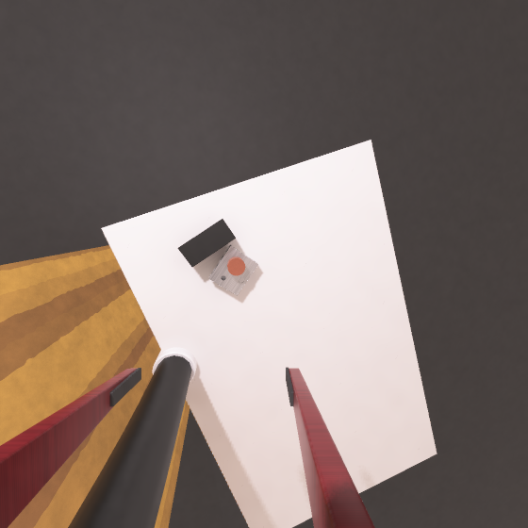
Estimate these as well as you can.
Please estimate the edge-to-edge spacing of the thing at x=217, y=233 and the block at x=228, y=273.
0.008 m

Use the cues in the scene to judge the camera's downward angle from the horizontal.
76°

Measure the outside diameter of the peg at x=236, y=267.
0.035 m

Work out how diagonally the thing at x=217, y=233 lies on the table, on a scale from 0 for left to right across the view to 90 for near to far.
33°

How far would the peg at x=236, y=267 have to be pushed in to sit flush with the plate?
0.024 m

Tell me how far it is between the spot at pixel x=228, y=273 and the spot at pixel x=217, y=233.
0.089 m

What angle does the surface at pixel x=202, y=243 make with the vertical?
90°

